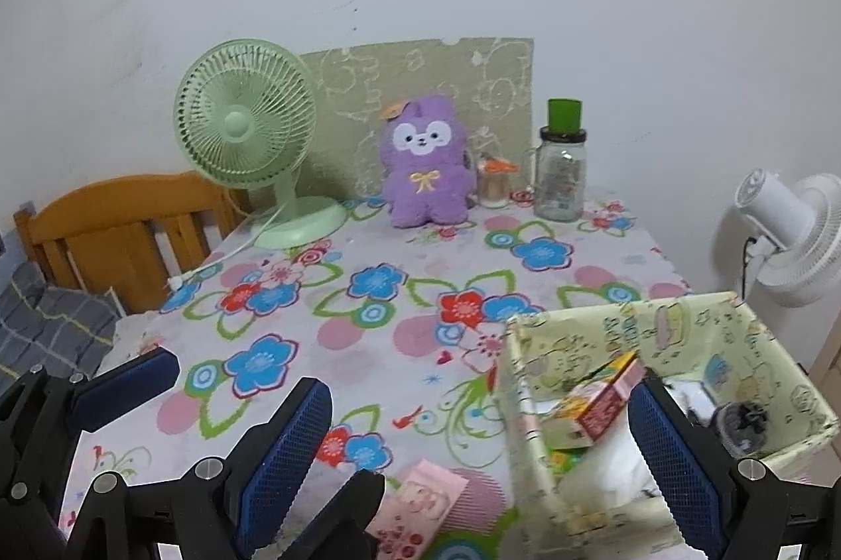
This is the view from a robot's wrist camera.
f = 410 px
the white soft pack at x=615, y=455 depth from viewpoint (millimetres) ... 194
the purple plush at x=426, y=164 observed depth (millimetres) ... 595
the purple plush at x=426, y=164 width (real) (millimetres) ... 127
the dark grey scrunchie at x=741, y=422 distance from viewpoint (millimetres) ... 223
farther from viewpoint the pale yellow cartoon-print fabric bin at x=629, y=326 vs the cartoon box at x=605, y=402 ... pale yellow cartoon-print fabric bin
